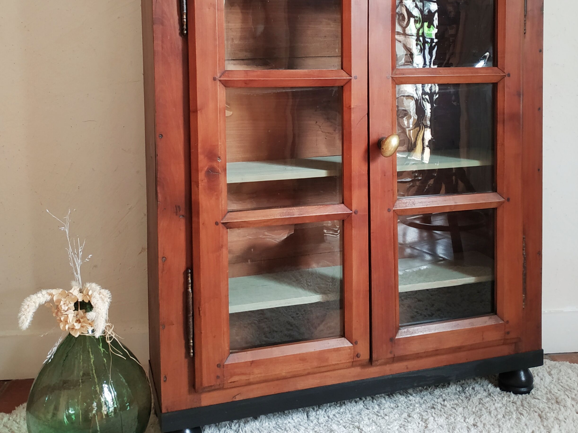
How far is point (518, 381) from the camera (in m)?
1.464
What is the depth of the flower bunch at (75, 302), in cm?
119.9
